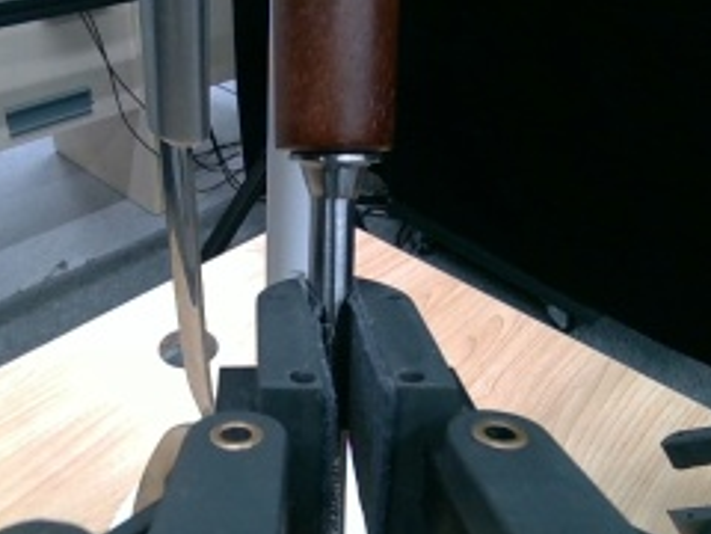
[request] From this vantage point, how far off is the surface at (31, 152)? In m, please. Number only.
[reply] 1.996
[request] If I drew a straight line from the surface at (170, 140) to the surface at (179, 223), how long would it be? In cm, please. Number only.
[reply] 3.1
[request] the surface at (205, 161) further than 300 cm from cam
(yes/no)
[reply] no
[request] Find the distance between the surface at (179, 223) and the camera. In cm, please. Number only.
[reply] 19.5
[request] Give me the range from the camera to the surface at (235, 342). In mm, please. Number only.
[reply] 531
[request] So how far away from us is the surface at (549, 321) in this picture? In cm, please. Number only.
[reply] 158.6
